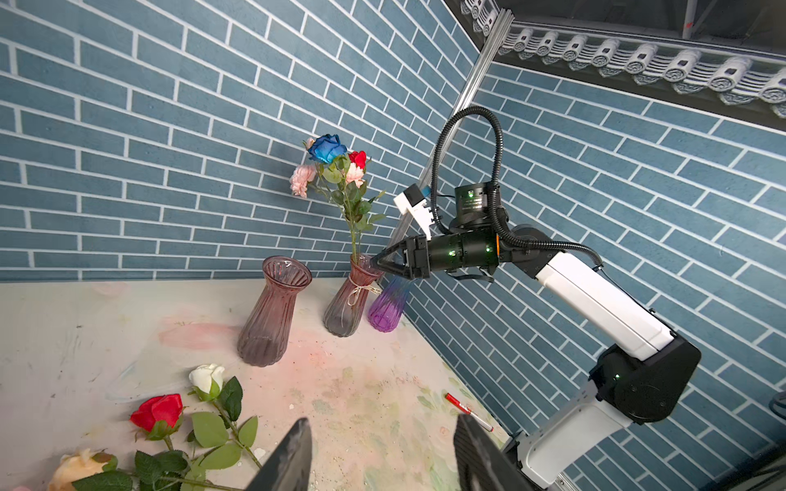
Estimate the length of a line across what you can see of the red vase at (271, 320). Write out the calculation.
Real size ≈ 22.6 cm
Endpoints: (257, 365), (291, 258)
Size in pixels = √((291 - 257)² + (365 - 258)²) = 112 px
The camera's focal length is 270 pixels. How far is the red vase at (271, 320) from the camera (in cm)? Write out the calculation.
Distance = focal length · real size / size in pixels = 270 · 22.6 / 112 = 54.5 cm
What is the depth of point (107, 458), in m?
0.356
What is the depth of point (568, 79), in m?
0.749
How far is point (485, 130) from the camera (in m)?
0.911
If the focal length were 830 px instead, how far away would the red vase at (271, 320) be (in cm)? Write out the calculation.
Distance = focal length · real size / size in pixels = 830 · 22.6 / 112 = 167.5 cm
